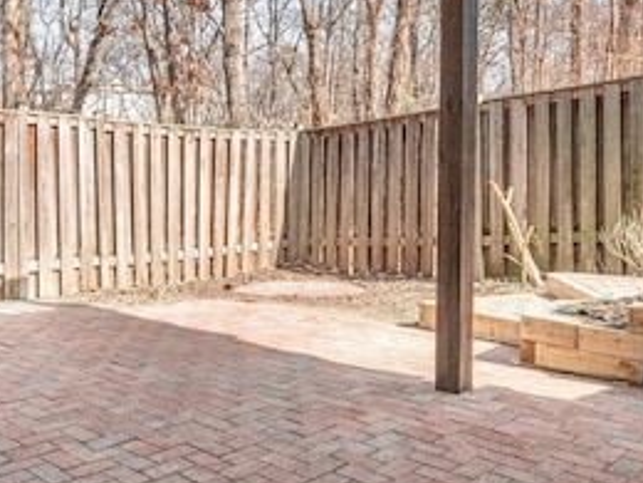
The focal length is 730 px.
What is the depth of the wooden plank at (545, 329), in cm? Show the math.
Opposite edges: (519, 327), (578, 333)
True size ≈ 35.9 cm
Size in the image = √((578 − 519)² + (333 − 327)²) = 59 px
Depth = focal length × true size / size in the image = 730 × 35.9 / 59 = 444.2 cm
